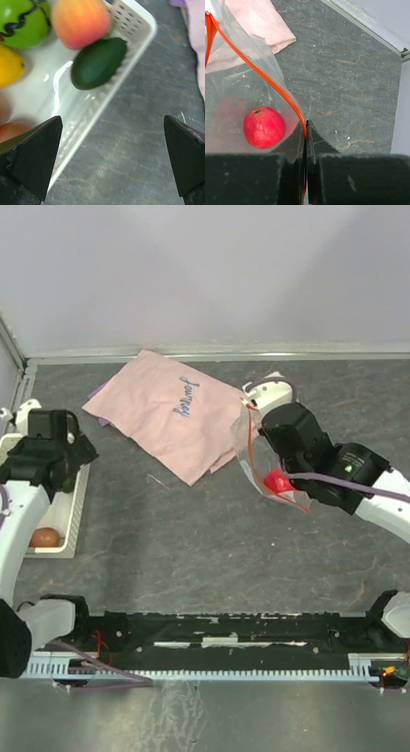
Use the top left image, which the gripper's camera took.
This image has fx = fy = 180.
Q: can u tell if the bright green round fruit seen at (x=13, y=14) is left or right of gripper
A: Left.
Q: What's the straight-line gap from fingertip to the brownish fruit seen at (x=6, y=132)?
A: 17.5 cm.
Q: Tool tip moves 20 cm along its heading. Still short of the dark green avocado seen at (x=98, y=63) afterwards? Return a boolean.
A: False
Q: Is the white slotted plastic basket seen at (x=141, y=27) further left than the gripper is? Return a boolean.
A: False
Q: Estimate the left/right move needed to align the gripper with the dark green avocado seen at (x=98, y=63).
A: Left 1.8 cm.
Q: From the tips of the fingers, how far forward along the approach axis is the white slotted plastic basket seen at (x=141, y=27)?
A: 14.1 cm.
Q: How far off is the bright green round fruit seen at (x=13, y=14) from whoever took this picture?
A: 19.6 cm.
